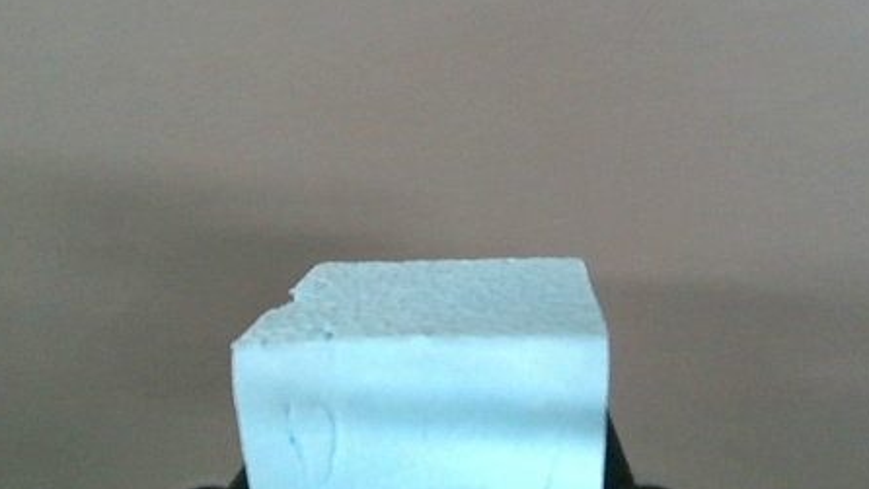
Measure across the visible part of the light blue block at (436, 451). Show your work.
Physical span: about 5.4 cm
Edges: (244, 451), (603, 451)
Span in the image = 603 - 244 = 359 px
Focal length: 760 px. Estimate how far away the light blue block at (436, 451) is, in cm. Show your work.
Depth = focal length * physical span / span in the image = 760 * 5.4 / 359 = 11.4 cm
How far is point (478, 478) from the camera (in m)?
0.11
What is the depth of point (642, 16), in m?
0.28
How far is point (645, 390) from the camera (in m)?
0.31
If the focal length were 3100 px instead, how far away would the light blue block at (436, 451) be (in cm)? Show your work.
Depth = focal length * physical span / span in the image = 3100 * 5.4 / 359 = 46.6 cm
